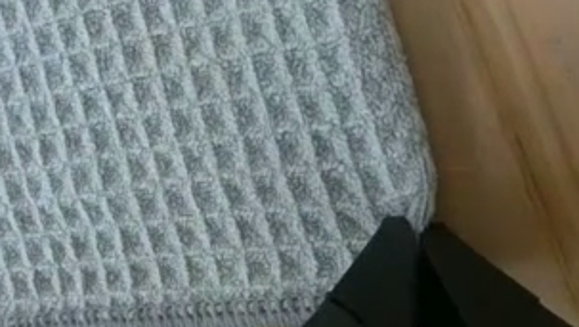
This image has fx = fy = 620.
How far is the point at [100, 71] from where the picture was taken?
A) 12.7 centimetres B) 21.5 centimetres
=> A) 12.7 centimetres
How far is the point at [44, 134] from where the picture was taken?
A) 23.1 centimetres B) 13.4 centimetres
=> B) 13.4 centimetres
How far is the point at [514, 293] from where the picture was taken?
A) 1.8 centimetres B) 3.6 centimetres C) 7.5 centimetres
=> C) 7.5 centimetres
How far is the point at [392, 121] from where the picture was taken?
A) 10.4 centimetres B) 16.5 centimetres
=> A) 10.4 centimetres
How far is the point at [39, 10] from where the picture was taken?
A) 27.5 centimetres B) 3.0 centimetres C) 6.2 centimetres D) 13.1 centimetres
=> D) 13.1 centimetres
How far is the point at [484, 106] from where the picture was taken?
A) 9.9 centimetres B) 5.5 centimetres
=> A) 9.9 centimetres
